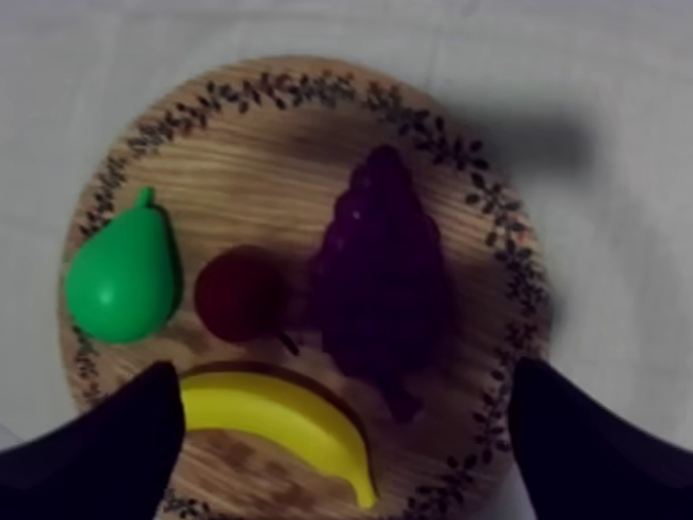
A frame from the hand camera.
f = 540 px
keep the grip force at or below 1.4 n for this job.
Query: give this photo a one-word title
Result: fruit
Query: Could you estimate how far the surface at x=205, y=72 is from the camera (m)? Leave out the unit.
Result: 0.316
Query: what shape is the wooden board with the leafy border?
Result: it's round, like a disc.
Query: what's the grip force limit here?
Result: 1.4 n
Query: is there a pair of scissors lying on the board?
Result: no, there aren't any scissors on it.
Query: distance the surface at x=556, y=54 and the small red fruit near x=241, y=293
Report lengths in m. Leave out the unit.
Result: 0.215
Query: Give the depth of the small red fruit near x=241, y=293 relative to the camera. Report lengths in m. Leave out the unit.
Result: 0.265
